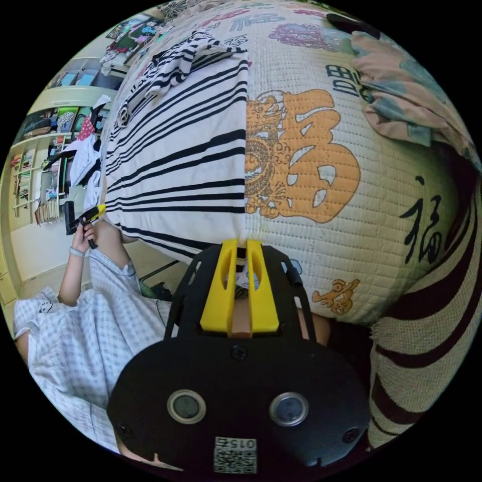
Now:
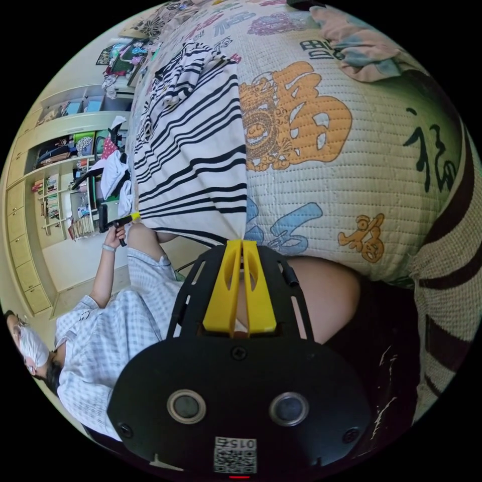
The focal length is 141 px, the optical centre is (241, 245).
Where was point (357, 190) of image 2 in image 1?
[340, 257]
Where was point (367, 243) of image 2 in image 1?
[338, 302]
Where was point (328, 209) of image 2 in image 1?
[308, 269]
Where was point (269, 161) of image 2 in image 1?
[258, 205]
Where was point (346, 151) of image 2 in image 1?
[342, 217]
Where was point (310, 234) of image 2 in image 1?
hidden
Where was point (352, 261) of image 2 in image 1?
[322, 312]
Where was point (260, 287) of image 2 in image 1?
moved
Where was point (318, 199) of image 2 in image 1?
[300, 257]
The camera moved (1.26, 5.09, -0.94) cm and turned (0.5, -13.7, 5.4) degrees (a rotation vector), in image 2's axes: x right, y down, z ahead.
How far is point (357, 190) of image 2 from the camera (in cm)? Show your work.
Same point in image 1: (340, 257)
Lens distortion: too large to triangulate
Depth ≈ 9.6 cm
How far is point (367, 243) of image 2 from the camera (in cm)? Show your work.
Same point in image 1: (338, 302)
Lens distortion: too large to triangulate
Depth ≈ 10.4 cm
